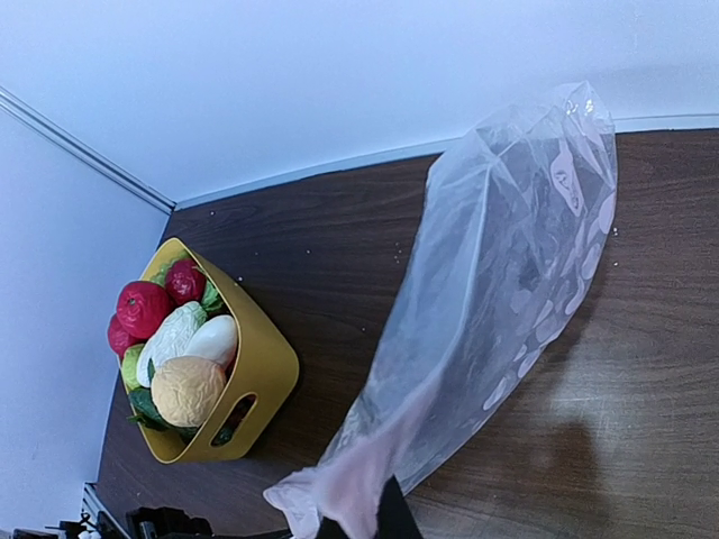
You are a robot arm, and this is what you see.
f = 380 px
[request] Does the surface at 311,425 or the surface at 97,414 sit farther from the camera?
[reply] surface at 97,414
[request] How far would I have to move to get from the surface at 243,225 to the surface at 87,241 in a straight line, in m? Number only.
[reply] 0.419
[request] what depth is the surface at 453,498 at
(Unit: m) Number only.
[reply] 0.304
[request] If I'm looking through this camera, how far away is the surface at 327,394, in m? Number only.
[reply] 0.420
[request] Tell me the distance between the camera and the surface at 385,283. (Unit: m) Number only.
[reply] 0.441
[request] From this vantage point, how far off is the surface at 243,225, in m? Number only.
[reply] 0.642
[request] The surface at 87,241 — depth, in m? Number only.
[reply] 0.701
